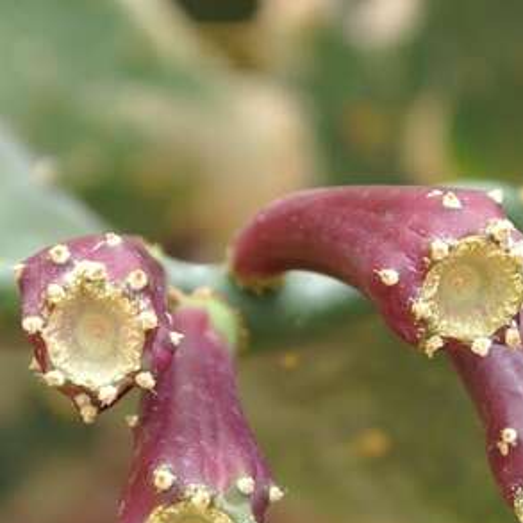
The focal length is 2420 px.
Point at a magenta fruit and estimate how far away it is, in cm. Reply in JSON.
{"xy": [97, 318], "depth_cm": 36.0}
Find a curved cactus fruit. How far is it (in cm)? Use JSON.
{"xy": [404, 257], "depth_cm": 35.9}
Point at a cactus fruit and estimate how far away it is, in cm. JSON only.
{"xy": [195, 481], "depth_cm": 36.0}
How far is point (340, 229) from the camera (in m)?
0.385
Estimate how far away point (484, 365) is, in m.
0.380
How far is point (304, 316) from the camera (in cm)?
44.6
